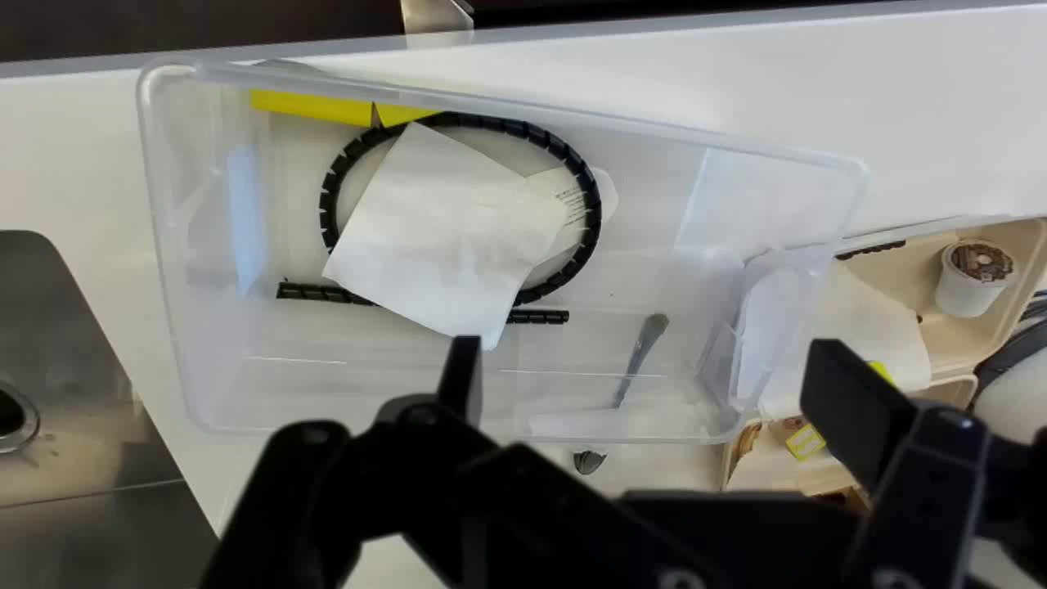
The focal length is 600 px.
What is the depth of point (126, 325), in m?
0.41
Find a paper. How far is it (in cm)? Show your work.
Position in the image: (452, 227)
Edges: (363, 193), (522, 281)
Span in the image = √((522 − 363)² + (281 − 193)²) = 182 px
True span ≈ 12.1 cm
Distance from the camera = focal length × true span / span in the image = 600 × 12.1 / 182 = 39.9 cm
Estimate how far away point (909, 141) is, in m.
0.42
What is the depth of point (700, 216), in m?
0.43
